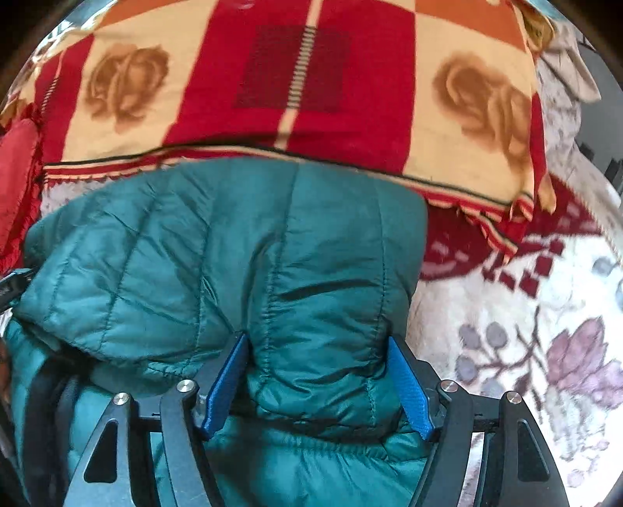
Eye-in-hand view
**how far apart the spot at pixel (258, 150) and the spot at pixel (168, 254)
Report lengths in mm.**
Around 177 mm

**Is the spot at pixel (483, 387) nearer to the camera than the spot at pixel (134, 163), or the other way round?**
The spot at pixel (483, 387)

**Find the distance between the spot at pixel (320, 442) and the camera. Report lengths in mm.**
Around 90 mm

